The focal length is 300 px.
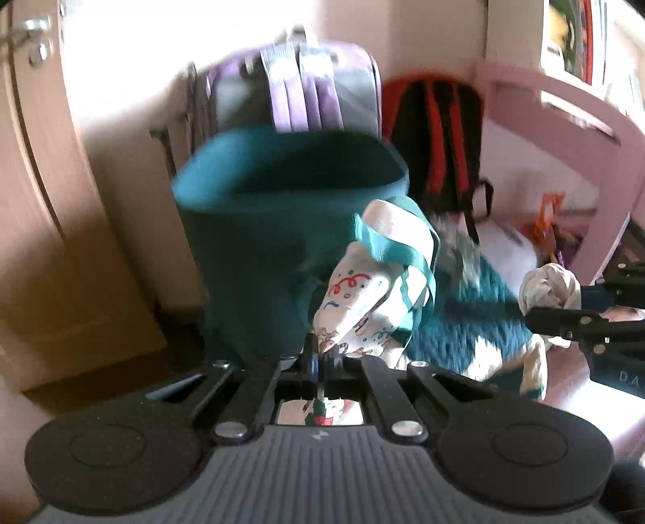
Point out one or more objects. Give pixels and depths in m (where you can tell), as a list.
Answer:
- teal bin (258, 250): 0.242 m
- printed gift bag (362, 298)

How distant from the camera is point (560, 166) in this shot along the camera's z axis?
810 mm

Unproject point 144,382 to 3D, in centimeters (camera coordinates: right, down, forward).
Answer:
(-55.1, 36.0, 78.3)

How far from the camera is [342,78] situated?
1.323 ft

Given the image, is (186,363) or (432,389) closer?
(432,389)

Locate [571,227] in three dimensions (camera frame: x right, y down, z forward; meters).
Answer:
(1.038, -0.168, 0.900)

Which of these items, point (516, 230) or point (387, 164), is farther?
point (516, 230)

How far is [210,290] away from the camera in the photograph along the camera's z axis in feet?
0.99

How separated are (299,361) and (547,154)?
3.721 feet

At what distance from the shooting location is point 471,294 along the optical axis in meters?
0.52

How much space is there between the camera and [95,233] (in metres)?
0.56

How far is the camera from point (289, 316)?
0.30m

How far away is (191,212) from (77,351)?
88.8 cm

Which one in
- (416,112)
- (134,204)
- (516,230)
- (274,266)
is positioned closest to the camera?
(274,266)

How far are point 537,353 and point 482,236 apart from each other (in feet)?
1.46

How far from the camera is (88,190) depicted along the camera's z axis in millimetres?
496

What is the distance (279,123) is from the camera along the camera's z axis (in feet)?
1.29

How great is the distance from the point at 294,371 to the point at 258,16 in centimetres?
65.5
